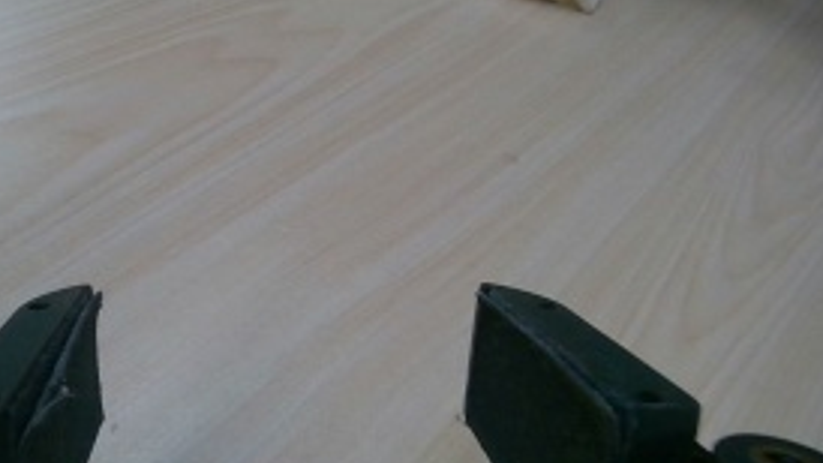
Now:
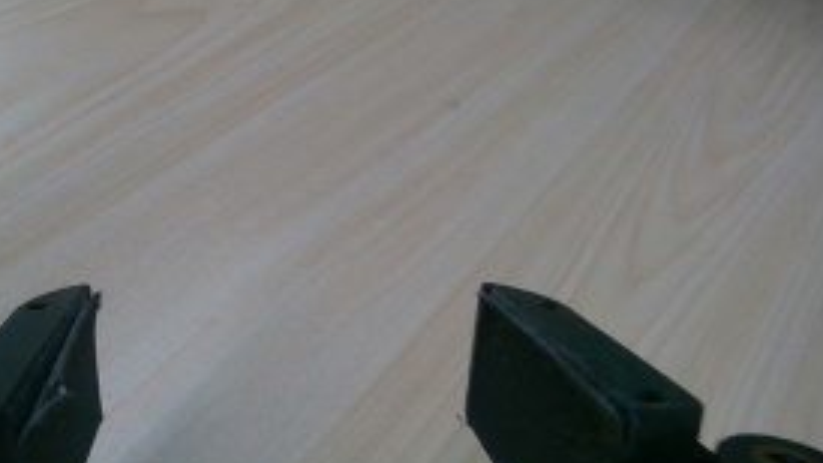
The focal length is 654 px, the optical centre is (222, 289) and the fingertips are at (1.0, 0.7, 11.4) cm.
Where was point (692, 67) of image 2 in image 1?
[739, 129]
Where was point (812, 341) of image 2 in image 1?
out of view
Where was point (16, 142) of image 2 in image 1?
[105, 180]
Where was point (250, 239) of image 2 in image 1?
[325, 281]
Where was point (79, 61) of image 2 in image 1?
[161, 104]
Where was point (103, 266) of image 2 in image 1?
[185, 303]
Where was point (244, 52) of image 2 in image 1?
[314, 101]
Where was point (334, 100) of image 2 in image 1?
[400, 150]
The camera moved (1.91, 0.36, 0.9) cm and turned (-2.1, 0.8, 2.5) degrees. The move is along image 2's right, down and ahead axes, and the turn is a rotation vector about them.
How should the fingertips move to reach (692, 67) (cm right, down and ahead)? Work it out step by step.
Same point in image 1: (739, 129)
Lens distortion: small
Without the rotation = (739, 129) rotated by (2.1, -0.8, -2.5) degrees = (722, 83)
Parallax in x = 722 − 692 = 30 px
Pixels from centre = 722 − 222 = 500 px
Depth = (focal length × move right − pixels from centre × move ahead) ÷ parallax = (654 × 1.91 − 500 × 0.9) ÷ 30 = (1249.14 − 450) ÷ 30 = 799.14 ÷ 30 = 26.6 cm
Right of the camera ≈ 19.3 cm
Down from the camera ≈ -9.2 cm
From the fingertips = (right, down, depth) − fingertips = (19.3, -9.2, 26.6) − (1.0, 0.7, 11.4) = (18.3, -9.9, 15.2) cm
Is that point where the fingertips would close? no
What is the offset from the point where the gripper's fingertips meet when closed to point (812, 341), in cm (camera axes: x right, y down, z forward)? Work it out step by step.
Same point in image 1: out of view, so can't triangulate
Estimated depth ≈ 19.2 cm
Right of the camera ≈ 17.5 cm
Down from the camera ≈ 1.5 cm
From the fingertips = (right, down, depth) − fingertips = (17.5, 1.5, 19.2) − (1.0, 0.7, 11.4) = (16.5, 0.8, 7.8) cm
Is that point where the fingertips would close? no
